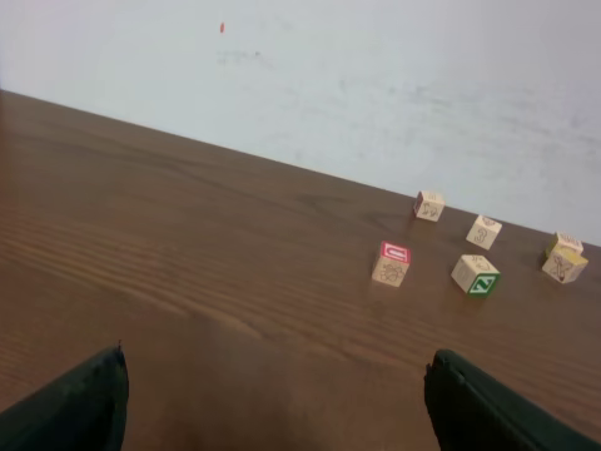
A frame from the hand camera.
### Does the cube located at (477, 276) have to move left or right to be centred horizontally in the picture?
left

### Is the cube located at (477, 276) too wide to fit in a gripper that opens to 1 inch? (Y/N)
Y

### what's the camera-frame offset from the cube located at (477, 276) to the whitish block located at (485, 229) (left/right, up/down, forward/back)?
right: 2.3 inches / up: 1.8 inches / forward: 3.9 inches

